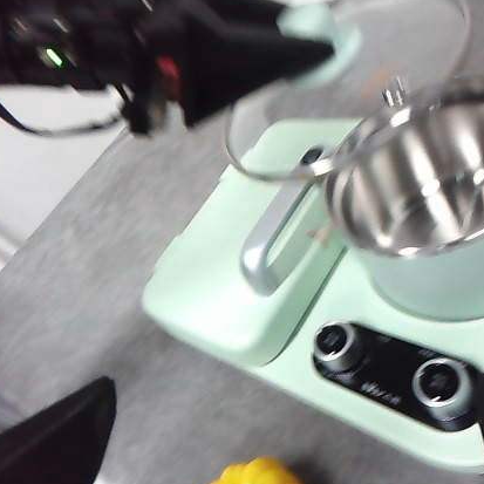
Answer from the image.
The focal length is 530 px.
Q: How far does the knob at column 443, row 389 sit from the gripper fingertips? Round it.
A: 9 inches
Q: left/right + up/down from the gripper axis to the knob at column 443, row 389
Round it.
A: right by 4 inches; down by 5 inches
